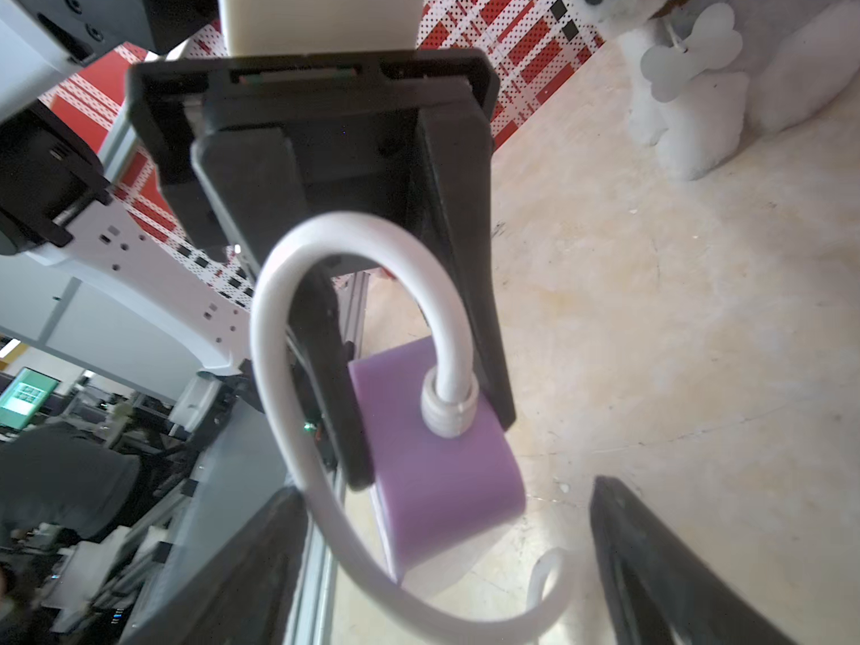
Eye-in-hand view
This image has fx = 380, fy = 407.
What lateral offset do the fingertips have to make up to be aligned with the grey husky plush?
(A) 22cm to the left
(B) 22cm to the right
(B)

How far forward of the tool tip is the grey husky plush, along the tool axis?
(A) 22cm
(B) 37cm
(A)

